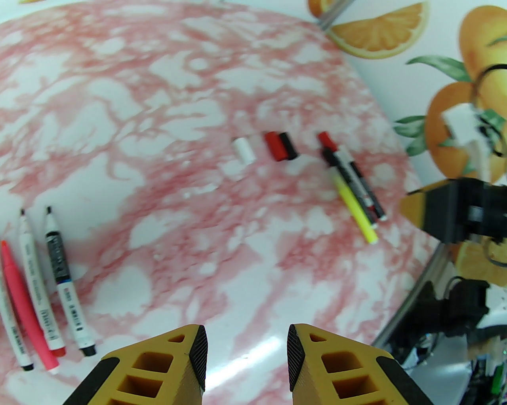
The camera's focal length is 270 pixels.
Operator: The white marker at <67, 293>, left of the hand or right of it?
A. right B. left
Robot: B
Operator: Say whether the slim yellow plastic pen is less than 700 mm from the pincer tips.
A. Yes B. No
Robot: A
Operator: Tell me whether the jaws would still fall short of the white marker at <67, 293> once pushed 80 mm along their axis.
A. No B. Yes
Robot: A
